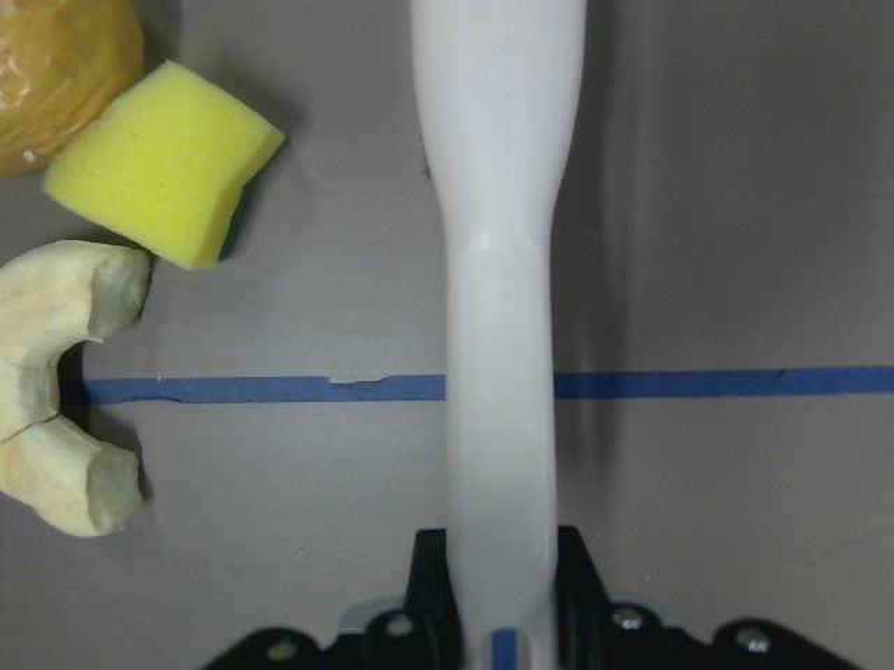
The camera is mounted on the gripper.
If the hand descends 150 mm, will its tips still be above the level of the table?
no
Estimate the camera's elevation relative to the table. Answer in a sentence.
It's 235 mm up.
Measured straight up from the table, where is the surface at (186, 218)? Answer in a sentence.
Its height is 27 mm.
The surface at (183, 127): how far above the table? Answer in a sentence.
Its height is 27 mm.
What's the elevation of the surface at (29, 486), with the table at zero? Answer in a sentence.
It's 27 mm up.
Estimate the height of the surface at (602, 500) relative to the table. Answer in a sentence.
Its height is 0 mm.
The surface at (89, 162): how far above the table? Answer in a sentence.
It's 29 mm up.
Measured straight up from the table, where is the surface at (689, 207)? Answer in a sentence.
It's 0 mm up.
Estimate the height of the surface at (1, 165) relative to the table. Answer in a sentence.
Its height is 28 mm.
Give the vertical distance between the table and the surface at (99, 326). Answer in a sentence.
Its height is 19 mm.
